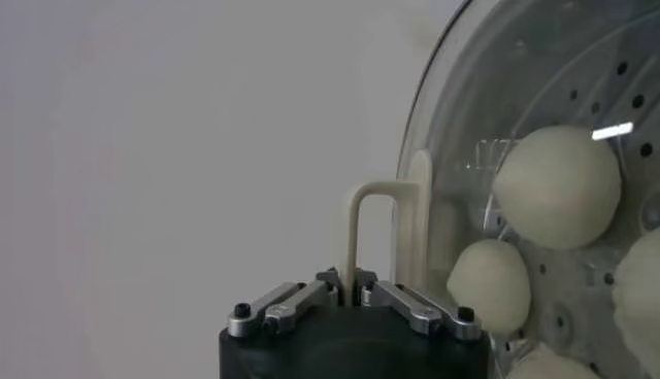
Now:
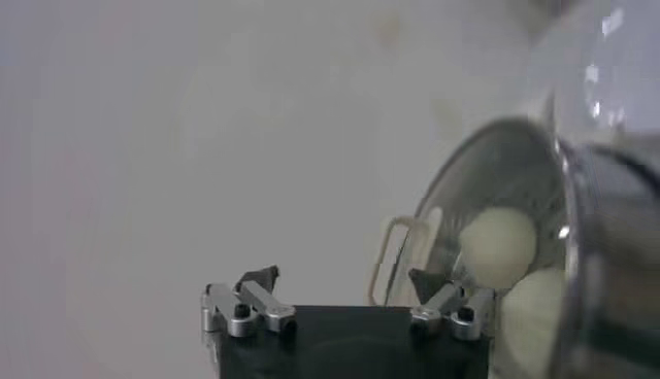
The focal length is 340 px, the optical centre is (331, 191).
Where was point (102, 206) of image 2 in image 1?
[47, 263]
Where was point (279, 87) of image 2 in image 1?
[207, 54]
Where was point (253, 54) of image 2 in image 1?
[161, 23]
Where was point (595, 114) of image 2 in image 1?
out of view
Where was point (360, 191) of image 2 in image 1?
[341, 150]
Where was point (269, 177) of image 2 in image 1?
[230, 168]
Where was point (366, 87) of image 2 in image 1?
[311, 22]
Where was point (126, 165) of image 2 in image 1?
[57, 207]
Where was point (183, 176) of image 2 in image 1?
[128, 199]
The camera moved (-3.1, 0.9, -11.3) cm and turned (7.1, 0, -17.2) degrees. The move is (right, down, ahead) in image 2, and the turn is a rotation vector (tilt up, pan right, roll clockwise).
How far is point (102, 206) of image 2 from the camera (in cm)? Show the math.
Same point in image 1: (47, 263)
Lens distortion: small
Without the rotation = (47, 263) rotated by (-7.1, 0, 17.2) degrees = (27, 217)
Shift in x = 27 − 102 = -75 px
Pixels from centre = 27 − 331 = -304 px
Depth = (focal length × move right − pixels from centre × move ahead) / shift = (340 × (-3.1) − (-304) × (-11.3)) / (-75) = (-1054 − 3435.2) / (-75) = -4489.2 / (-75) = 59.9 cm
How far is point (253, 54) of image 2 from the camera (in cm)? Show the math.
Same point in image 1: (161, 23)
Lens distortion: small
Without the rotation = (161, 23) rotated by (-7.1, 0, 17.2) degrees = (219, 33)
Shift in x = 219 − 253 = -34 px
Pixels from centre = 219 − 331 = -112 px
Depth = (focal length × move right − pixels from centre × move ahead) / shift = (340 × (-3.1) − (-112) × (-11.3)) / (-34) = (-1054 − 1265.6) / (-34) = -2319.6 / (-34) = 68.2 cm
